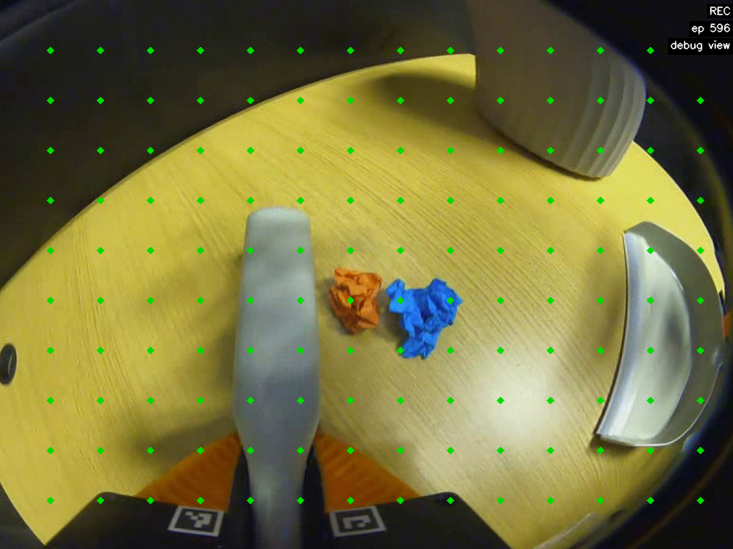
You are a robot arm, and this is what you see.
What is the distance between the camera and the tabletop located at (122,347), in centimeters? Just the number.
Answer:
15.9
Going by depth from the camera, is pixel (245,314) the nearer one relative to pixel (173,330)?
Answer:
Yes
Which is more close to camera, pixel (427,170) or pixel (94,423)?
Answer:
pixel (94,423)
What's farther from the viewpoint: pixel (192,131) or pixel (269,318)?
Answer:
pixel (192,131)
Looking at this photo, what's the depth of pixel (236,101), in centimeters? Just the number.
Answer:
25.9
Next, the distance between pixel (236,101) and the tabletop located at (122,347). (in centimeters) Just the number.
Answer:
29.9
